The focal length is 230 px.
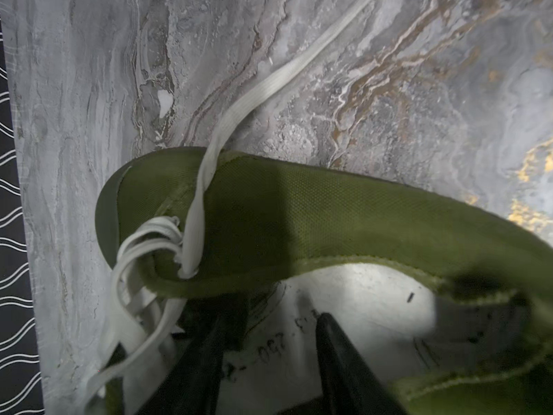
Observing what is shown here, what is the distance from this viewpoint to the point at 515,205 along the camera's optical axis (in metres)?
0.103

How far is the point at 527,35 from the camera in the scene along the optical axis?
9.5 centimetres

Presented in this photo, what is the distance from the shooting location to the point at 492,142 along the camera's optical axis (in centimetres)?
10.4

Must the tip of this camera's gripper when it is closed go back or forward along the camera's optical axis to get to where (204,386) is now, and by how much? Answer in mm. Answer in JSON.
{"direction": "back", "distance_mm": 23}

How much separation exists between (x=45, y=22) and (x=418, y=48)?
382mm

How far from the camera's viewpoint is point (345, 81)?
0.411ft

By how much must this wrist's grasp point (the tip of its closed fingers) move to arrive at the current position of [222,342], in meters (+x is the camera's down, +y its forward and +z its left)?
(0.007, 0.002, 0.021)

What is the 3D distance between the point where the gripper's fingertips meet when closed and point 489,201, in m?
0.110

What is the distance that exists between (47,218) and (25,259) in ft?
0.297

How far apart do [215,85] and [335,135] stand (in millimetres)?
93

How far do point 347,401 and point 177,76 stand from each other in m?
0.204

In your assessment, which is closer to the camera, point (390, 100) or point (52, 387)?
point (390, 100)

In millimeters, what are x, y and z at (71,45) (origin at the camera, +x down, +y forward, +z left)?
(-159, 231, 216)

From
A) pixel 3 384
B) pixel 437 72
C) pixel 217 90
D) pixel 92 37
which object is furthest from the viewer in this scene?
pixel 3 384

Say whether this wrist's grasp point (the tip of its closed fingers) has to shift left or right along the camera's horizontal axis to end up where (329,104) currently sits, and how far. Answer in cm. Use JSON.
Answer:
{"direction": "right", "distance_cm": 3.2}

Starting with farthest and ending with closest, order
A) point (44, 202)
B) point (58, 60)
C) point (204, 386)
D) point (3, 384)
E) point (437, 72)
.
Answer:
point (3, 384) → point (44, 202) → point (58, 60) → point (437, 72) → point (204, 386)

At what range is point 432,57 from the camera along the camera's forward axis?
109mm

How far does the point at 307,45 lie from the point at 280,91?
0.028 metres

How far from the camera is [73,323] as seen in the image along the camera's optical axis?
0.281m

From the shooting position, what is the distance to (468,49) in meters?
0.103

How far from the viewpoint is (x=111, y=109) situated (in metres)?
0.212

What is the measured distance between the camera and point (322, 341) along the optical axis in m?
0.086

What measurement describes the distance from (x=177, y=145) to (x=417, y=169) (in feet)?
0.542

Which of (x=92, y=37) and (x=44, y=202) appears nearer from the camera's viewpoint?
(x=92, y=37)

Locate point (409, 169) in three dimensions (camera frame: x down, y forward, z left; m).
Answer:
(-0.018, 0.117, -0.067)

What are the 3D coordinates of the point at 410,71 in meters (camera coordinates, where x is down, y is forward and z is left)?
(-0.063, 0.113, -0.066)
